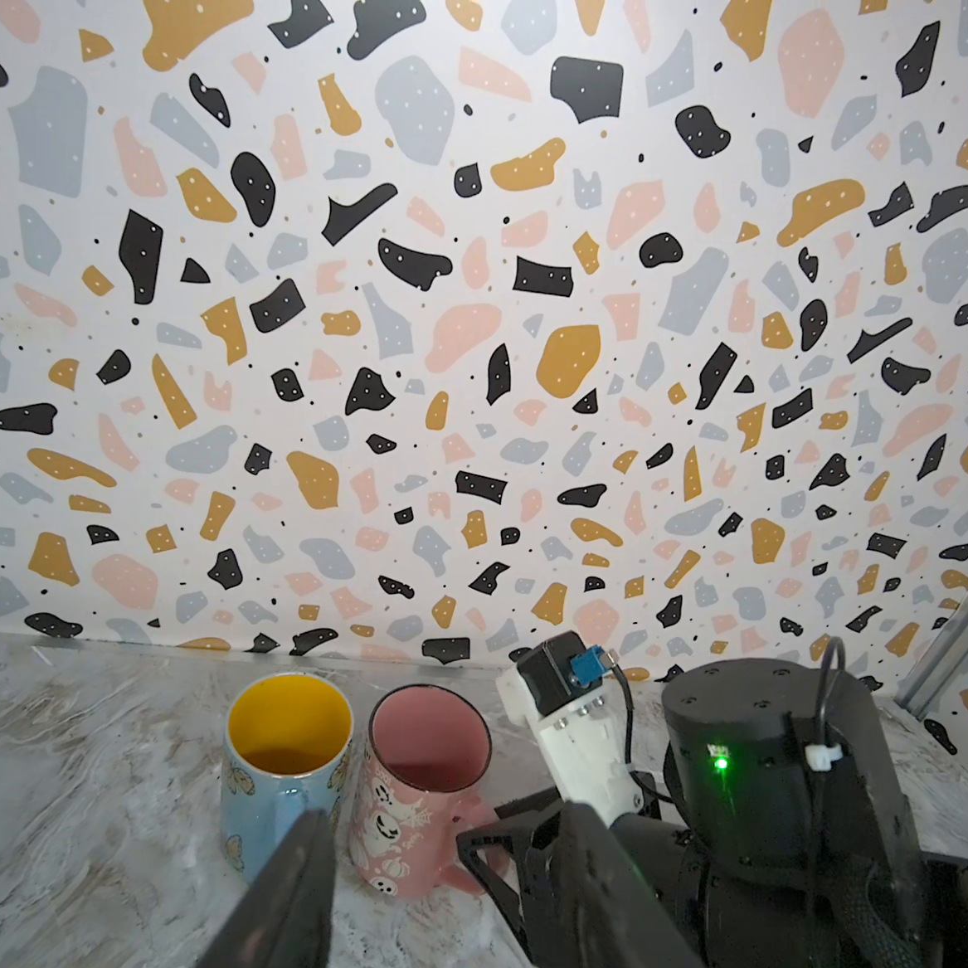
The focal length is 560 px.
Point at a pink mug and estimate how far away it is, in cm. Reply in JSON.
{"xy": [428, 741], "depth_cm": 42.1}
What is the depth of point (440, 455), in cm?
53.2
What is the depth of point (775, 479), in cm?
59.9
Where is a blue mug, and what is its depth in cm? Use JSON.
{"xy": [289, 720], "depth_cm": 41.1}
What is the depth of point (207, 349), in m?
0.455
